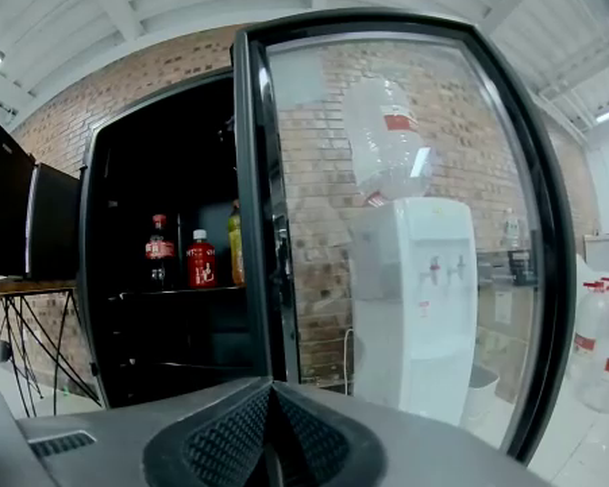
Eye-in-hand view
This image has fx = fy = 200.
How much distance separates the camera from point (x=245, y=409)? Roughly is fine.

It's 7 centimetres away.

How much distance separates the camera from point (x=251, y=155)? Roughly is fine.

It's 19 centimetres away.

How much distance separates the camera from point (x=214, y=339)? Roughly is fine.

It's 53 centimetres away.

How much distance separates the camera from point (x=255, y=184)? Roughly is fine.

It's 19 centimetres away.

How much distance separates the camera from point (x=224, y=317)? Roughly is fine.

It's 54 centimetres away.

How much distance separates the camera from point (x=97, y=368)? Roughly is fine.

It's 21 centimetres away.

